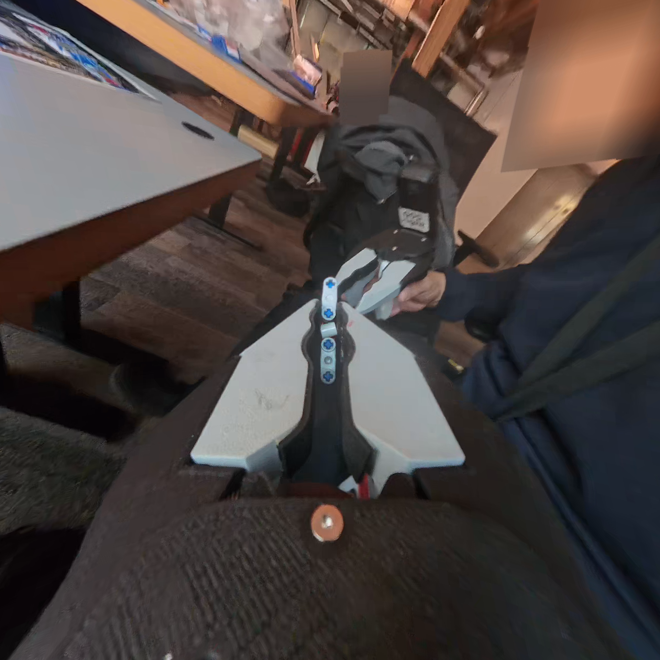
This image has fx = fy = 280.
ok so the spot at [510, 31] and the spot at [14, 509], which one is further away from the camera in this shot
The spot at [510, 31].
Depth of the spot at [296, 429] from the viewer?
7.1 centimetres.
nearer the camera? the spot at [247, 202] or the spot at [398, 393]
The spot at [398, 393].
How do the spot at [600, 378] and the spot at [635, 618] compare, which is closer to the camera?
The spot at [635, 618].
